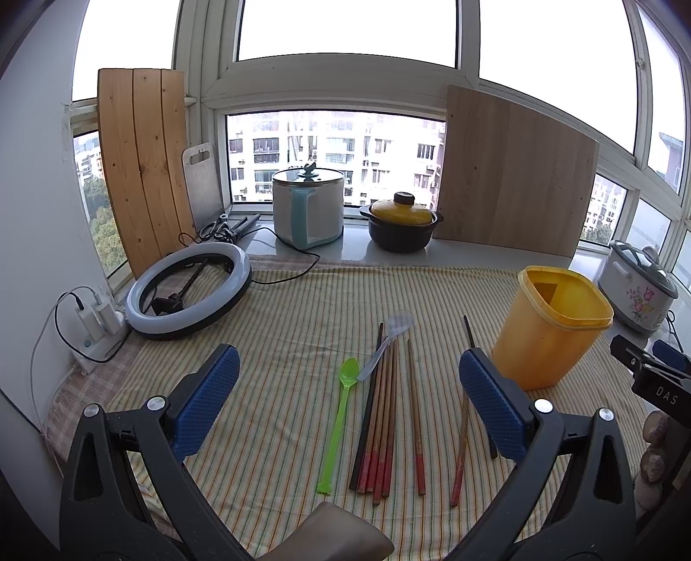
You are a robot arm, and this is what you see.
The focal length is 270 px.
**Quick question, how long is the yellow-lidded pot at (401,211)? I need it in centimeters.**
about 13.7 cm

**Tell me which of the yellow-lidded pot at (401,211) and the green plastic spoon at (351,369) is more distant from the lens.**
the yellow-lidded pot

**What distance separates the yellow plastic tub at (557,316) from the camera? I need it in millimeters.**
about 204 mm

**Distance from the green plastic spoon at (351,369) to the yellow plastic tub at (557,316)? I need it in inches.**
about 9.7 in

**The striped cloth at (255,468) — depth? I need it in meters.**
about 0.200 m

